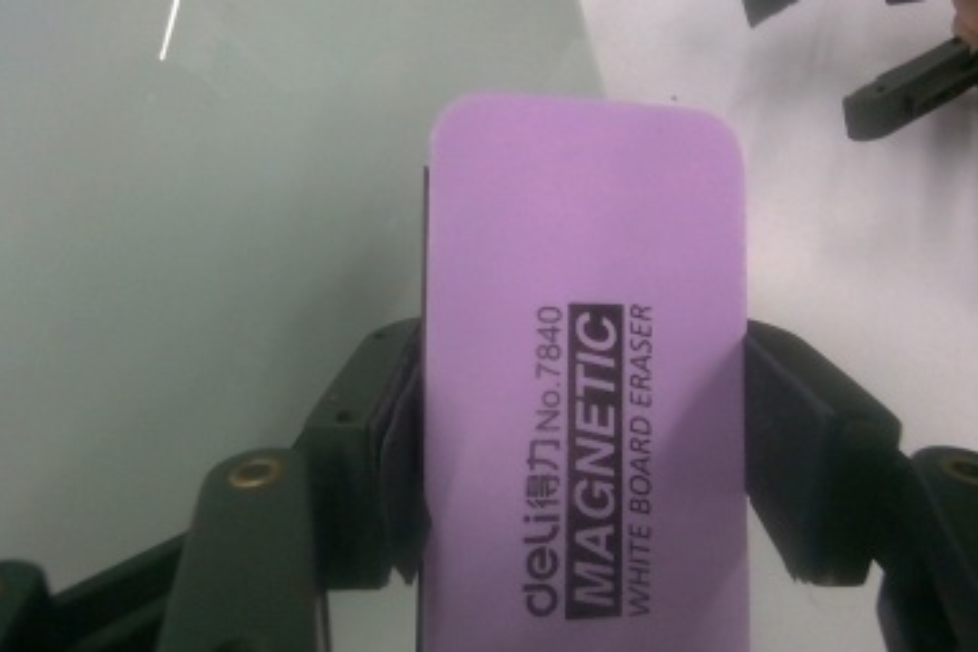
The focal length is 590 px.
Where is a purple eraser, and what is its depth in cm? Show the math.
Location: (585, 319)
Opposite edges: (425, 373), (740, 373)
Apparent size = 740 - 425 = 315 px
True size ~ 4.2 cm
Distance = focal length * true size / apparent size = 590 * 4.2 / 315 = 7.9 cm
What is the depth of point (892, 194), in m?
0.267
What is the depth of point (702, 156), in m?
0.084
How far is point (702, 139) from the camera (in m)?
0.084
